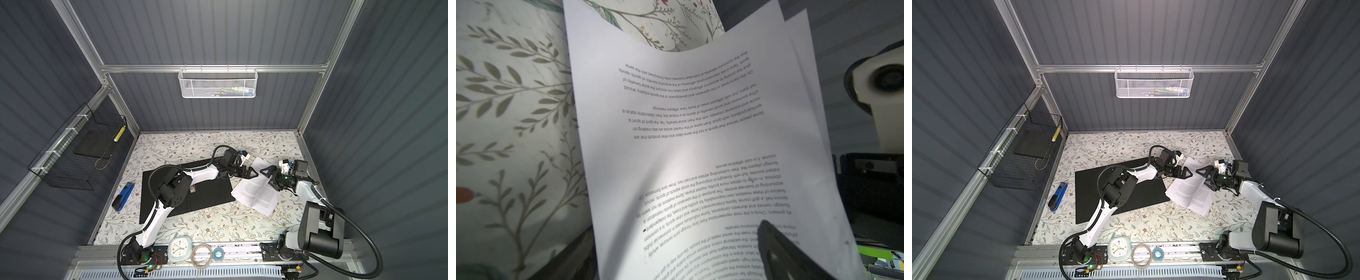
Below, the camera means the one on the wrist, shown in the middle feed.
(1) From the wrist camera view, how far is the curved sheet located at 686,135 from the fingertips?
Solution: 8.3 centimetres
